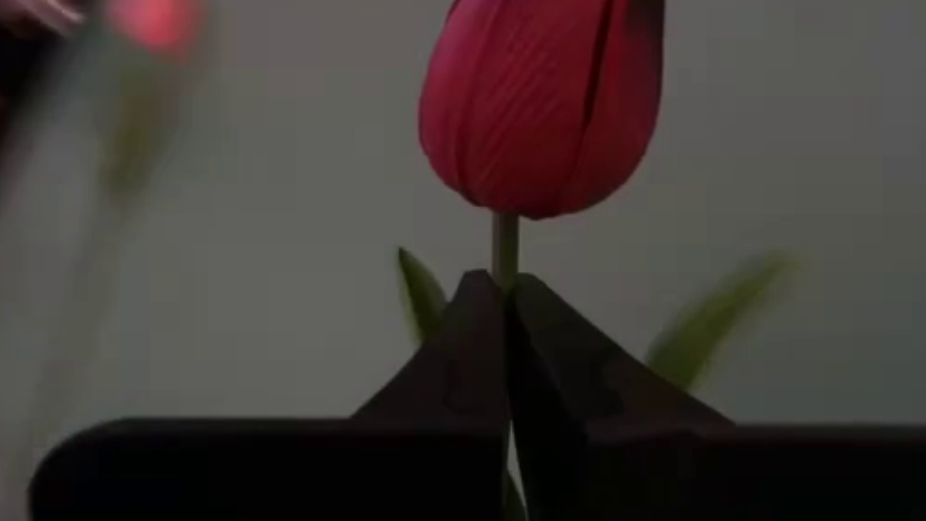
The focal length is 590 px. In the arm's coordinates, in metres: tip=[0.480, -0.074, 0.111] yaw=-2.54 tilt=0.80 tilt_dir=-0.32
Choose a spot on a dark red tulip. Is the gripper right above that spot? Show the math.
Dark red tulip: pixel (538, 53)
Going straight down, the gripper lands at: (651, 316)
Gap right in the picture ≈ 0.020 m (measured in the arm's xy plane; from this camera angle, the point appears left of the landing spot)
Gap up in the picture ≈ 0.031 m
Picture right, in the arm's axes = (cos(yaw), sin(yaw)) = (cos(-2.54), sin(-2.54)) = (-0.824, -0.566)
Picture up, in the arm's axes = (-sin(yaw), cos(yaw)) = (0.566, -0.824)
Move = gap right × picture right + gap up × picture up = 0.020 × (-0.824, -0.566) + 0.031 × (0.566, -0.824) = (0.001, -0.037) m
Goal = tip + move = (0.480, -0.074) + (0.001, -0.037) = (0.481, -0.111) m
Length of the move = √(0.001² + (-0.037)²) = 0.037 m
Lined up (within 0.02 m)? 0.037 ≥ 0.02, so no
